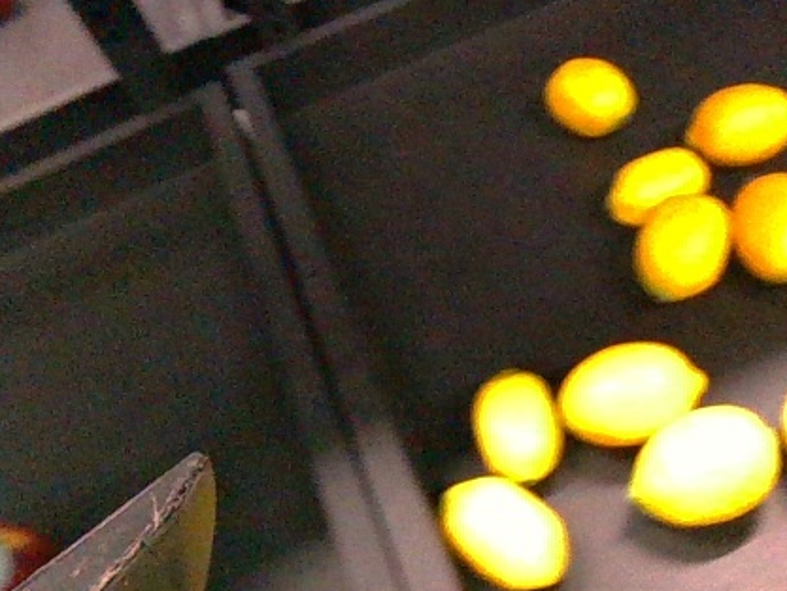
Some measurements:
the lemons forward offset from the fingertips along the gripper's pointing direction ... 249 mm.
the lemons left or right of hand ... Right.
